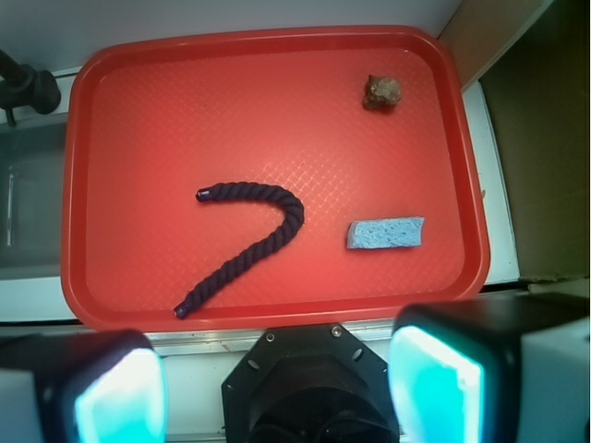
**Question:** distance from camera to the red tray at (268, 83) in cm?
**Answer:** 31.6 cm

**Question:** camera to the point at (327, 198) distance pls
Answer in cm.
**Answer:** 30.3 cm

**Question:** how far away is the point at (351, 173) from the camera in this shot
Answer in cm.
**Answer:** 30.7 cm

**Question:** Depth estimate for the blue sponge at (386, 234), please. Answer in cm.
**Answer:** 28.4 cm

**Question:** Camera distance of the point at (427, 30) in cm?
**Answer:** 31.5 cm

